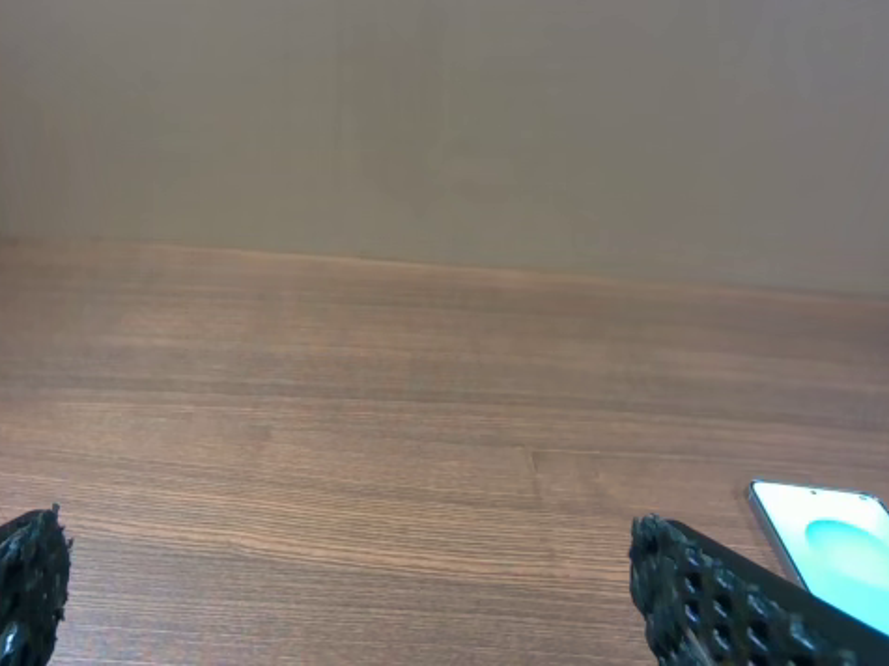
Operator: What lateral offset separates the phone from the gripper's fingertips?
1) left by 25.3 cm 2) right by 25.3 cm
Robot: 2) right by 25.3 cm
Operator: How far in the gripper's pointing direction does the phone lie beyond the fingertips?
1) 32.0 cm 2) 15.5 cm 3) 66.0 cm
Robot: 2) 15.5 cm
